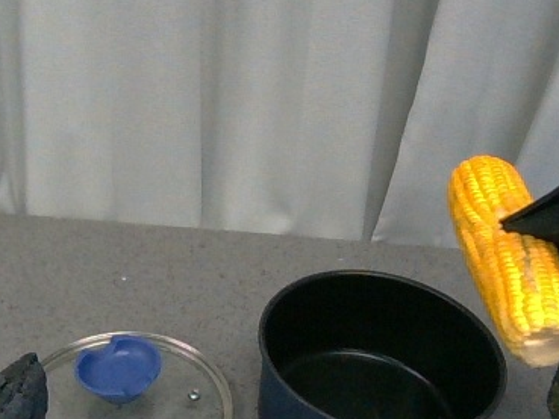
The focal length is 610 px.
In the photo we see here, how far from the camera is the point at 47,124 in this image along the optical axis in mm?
648

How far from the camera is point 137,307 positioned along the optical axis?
0.565 metres

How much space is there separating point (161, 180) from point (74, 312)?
188 mm

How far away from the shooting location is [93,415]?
44.0 centimetres

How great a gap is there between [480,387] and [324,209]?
1.013ft

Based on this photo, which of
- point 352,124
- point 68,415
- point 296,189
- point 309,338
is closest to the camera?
point 68,415

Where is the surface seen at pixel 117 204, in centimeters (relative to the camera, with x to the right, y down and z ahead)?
(-18.7, -0.5, 69.0)

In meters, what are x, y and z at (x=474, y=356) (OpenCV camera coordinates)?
(0.142, 0.108, 0.443)

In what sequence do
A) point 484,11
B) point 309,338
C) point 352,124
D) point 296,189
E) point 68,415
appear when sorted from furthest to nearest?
point 296,189 > point 352,124 > point 484,11 > point 309,338 > point 68,415

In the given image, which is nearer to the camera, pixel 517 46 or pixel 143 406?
pixel 143 406

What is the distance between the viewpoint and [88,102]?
633mm

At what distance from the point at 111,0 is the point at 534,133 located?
439 mm

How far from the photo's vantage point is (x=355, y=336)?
51.6cm

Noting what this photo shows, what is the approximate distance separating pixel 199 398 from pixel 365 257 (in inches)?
11.33

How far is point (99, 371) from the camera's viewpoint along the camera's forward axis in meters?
0.420

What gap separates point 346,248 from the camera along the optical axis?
698mm

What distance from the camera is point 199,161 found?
0.666 m

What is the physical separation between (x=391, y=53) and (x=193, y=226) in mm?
285

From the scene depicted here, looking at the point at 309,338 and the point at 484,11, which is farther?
the point at 484,11

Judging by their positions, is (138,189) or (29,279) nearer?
(29,279)

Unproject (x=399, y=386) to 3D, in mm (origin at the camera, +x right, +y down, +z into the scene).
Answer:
(98, 146, 493)

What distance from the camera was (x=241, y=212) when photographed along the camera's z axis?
27.84 inches

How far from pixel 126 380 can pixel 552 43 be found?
0.508m
